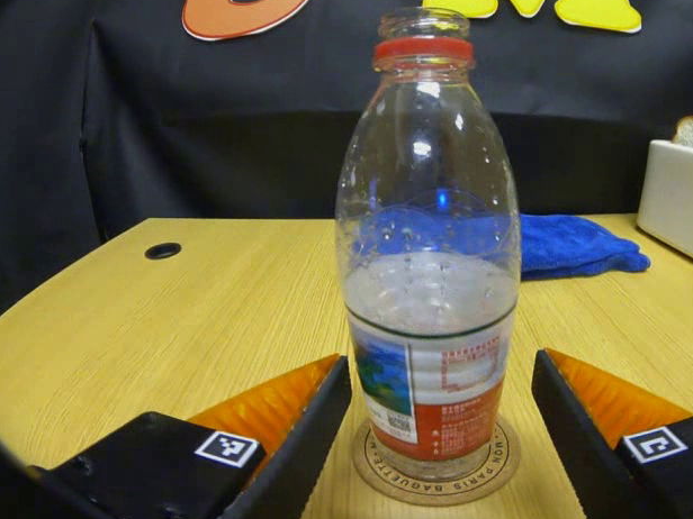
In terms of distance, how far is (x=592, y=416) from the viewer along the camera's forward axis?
3.29 inches

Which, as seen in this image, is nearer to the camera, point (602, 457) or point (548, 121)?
point (602, 457)

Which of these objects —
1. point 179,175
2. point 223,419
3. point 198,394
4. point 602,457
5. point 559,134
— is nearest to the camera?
point 602,457

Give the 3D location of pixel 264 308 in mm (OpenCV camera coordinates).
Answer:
(-78, 52, 329)

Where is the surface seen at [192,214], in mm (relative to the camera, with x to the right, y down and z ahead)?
(-272, -78, 584)

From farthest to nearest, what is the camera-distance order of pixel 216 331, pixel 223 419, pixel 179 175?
pixel 179 175
pixel 216 331
pixel 223 419

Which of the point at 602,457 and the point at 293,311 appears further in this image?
the point at 293,311

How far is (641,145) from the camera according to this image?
0.36 m

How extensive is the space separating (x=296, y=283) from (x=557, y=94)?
1.358 feet

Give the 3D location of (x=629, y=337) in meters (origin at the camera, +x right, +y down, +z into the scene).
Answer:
(0.210, 0.079, 0.209)

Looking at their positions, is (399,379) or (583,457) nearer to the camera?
(583,457)

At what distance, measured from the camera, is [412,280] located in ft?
0.32

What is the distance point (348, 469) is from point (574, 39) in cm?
56.2

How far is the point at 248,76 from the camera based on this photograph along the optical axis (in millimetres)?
452

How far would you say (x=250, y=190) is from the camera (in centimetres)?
53.5

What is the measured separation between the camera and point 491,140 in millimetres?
89

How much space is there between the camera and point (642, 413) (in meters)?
0.07

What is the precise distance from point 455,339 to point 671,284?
32.8cm

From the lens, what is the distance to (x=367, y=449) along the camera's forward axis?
0.17 meters

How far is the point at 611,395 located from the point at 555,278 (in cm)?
25.9

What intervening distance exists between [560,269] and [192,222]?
0.55 metres

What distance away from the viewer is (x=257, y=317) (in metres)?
0.32

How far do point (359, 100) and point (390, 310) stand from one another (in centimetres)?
42.1
